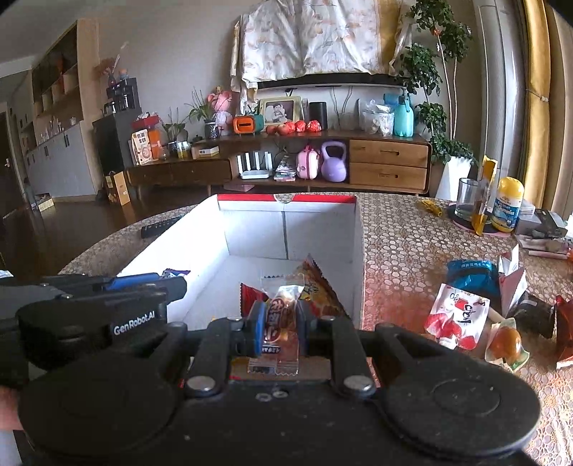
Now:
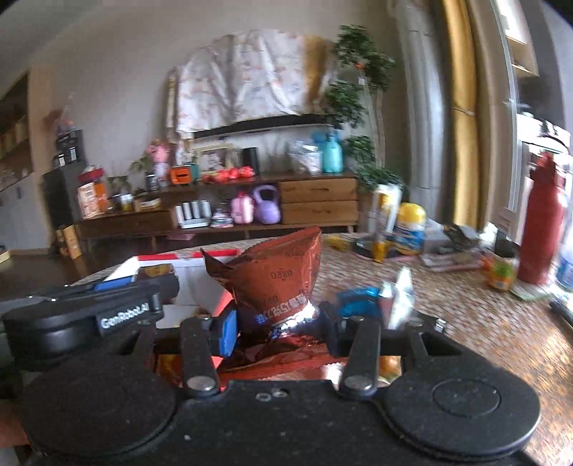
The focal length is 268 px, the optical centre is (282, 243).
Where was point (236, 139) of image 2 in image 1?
[303, 92]
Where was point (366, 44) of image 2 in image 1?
[443, 11]
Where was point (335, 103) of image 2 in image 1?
[411, 66]
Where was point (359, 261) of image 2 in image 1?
[458, 230]
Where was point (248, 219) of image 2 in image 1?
[313, 175]
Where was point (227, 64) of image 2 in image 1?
[296, 16]
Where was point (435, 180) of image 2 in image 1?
[505, 161]
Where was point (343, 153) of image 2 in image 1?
[415, 118]
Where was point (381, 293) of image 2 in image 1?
[498, 268]
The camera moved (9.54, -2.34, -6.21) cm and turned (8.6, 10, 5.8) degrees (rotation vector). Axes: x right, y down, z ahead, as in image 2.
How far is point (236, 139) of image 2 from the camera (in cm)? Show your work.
Same point in image 1: (303, 92)
Lens distortion: too large to triangulate
Estimated depth ~ 187.1 cm
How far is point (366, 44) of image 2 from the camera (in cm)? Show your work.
Same point in image 1: (443, 11)
Lens distortion: too large to triangulate
Estimated depth ~ 119.4 cm
